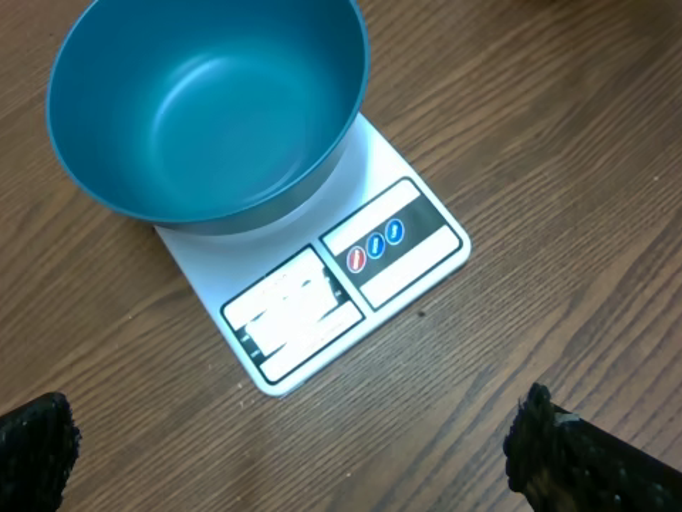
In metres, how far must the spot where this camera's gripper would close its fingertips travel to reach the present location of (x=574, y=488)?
0.051

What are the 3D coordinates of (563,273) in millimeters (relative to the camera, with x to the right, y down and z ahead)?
(132, 11, 286)

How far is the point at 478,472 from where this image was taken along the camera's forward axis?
25.4cm

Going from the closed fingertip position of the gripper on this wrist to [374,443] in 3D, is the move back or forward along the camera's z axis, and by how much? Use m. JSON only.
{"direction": "forward", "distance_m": 0.167}

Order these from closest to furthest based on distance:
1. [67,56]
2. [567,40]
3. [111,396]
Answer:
[67,56] < [111,396] < [567,40]

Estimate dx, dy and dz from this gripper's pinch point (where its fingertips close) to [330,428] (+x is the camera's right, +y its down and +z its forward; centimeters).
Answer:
(0.3, 6.5, 17.0)

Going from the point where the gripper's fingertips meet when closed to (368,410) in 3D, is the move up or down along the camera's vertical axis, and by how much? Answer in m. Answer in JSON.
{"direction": "down", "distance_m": 0.055}

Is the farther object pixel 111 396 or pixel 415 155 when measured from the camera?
pixel 415 155

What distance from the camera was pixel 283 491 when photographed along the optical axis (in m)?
0.256

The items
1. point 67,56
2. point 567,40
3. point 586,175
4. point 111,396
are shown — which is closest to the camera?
point 67,56

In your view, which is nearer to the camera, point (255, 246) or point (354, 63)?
point (354, 63)

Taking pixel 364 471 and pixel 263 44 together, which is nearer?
pixel 364 471

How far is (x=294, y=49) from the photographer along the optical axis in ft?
0.936

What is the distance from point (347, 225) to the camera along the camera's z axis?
0.282 metres

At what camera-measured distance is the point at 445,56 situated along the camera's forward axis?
1.121 feet

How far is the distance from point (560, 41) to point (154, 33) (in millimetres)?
277

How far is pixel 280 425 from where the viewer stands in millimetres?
267

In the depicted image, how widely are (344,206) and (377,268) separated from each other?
4.3 cm

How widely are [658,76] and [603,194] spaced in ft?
0.322

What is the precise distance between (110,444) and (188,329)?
8.2cm

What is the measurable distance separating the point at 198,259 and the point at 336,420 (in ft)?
0.415

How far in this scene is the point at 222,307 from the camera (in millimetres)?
270

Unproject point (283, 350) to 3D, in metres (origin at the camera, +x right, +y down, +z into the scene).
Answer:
(-0.034, 0.054, 0.264)

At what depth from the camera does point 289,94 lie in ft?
0.959

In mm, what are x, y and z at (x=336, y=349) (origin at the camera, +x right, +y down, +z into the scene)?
(-3, 53, 265)

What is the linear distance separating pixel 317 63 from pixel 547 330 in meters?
0.208

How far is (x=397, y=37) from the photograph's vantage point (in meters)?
0.350
